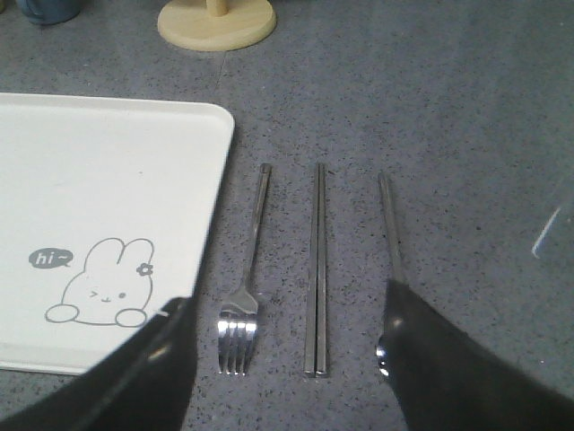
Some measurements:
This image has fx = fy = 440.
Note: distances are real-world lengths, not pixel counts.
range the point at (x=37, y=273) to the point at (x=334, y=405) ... 8.9 inches.
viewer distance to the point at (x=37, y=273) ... 12.5 inches.
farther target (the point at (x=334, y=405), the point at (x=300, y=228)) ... The point at (x=300, y=228).
